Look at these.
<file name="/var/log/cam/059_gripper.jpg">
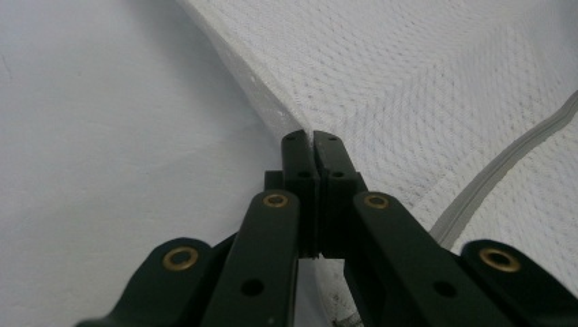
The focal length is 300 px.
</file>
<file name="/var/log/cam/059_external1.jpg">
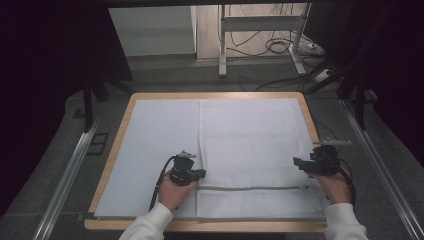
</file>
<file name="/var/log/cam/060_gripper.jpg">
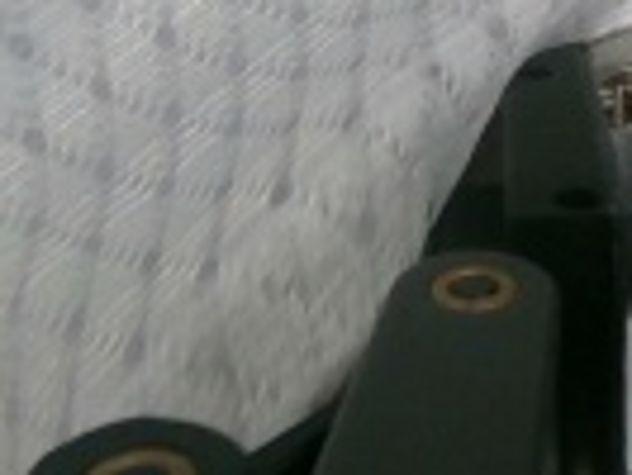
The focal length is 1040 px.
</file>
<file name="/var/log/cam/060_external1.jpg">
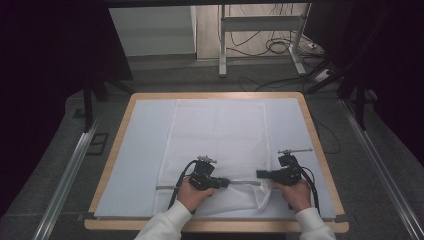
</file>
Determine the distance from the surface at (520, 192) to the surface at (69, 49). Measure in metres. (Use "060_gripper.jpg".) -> 0.046 m.
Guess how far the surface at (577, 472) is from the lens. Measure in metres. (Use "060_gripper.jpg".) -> 0.088 m.
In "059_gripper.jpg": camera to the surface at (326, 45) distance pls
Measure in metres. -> 0.153 m.
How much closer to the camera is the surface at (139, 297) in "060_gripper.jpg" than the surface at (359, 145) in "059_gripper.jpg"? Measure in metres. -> 0.032 m.
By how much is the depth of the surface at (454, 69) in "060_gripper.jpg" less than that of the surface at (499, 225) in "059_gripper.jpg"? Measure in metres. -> 0.047 m.
